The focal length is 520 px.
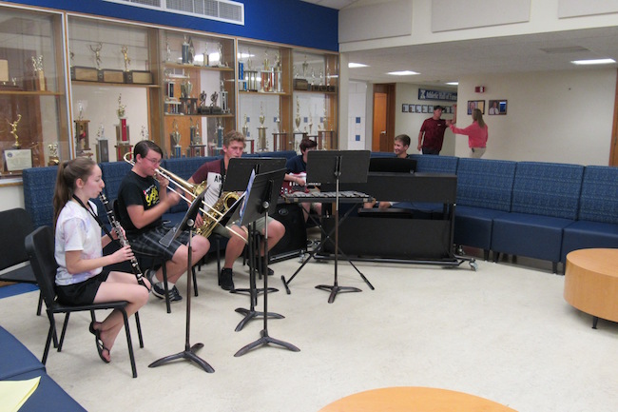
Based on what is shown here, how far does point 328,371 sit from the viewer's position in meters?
3.02

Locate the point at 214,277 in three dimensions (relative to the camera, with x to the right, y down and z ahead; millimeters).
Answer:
(-861, 649, 4742)

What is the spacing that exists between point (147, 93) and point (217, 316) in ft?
10.1

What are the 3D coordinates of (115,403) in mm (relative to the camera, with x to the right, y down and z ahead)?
(-996, 1018, 2682)

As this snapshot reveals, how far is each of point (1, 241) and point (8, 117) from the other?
184 centimetres

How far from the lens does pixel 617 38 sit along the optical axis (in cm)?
604

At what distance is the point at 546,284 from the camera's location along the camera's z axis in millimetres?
4582

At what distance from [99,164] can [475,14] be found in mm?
4517

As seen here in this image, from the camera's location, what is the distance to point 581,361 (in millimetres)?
3154

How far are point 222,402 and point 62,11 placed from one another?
3.93 metres

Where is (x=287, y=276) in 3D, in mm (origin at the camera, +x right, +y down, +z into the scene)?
(-196, 644, 4766)

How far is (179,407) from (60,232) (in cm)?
110

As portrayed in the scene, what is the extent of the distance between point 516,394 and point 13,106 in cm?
468

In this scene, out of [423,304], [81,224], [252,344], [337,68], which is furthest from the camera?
[337,68]

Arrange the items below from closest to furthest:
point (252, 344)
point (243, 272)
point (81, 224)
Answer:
point (81, 224), point (252, 344), point (243, 272)

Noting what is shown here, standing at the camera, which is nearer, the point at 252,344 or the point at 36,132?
the point at 252,344

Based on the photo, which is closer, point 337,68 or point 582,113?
point 337,68

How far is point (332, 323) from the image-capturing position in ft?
12.2

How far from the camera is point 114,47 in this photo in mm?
5512

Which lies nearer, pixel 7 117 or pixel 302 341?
pixel 302 341

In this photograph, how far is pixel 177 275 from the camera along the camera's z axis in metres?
4.05

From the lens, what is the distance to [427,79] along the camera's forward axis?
12531 mm

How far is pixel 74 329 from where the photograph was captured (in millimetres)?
3588
